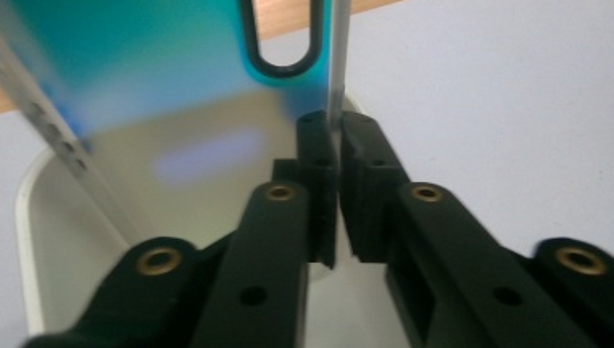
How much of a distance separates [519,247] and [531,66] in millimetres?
131

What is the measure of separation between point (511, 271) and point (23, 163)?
9.16 inches

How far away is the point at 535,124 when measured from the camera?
0.222 meters

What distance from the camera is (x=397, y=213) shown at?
0.079 m

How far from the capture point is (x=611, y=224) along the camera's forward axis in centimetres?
19.9

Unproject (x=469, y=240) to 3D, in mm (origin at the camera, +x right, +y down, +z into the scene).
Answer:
(30, 13, 65)

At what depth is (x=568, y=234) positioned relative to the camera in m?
0.195

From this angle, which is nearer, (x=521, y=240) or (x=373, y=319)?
(x=373, y=319)

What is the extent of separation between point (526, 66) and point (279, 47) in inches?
6.74

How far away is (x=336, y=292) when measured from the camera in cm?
17.3

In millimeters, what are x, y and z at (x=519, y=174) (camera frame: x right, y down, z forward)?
(128, 0, 208)

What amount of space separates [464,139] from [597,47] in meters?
0.139

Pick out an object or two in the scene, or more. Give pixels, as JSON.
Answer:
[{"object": "thin teal-tinted case", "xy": [170, 52]}, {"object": "white tray", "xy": [28, 221]}]

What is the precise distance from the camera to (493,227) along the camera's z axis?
0.636ft

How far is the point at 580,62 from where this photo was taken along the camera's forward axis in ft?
0.803

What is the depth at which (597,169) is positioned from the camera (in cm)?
21.2

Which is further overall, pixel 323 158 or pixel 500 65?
pixel 500 65

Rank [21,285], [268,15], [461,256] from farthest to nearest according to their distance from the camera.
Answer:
1. [268,15]
2. [21,285]
3. [461,256]
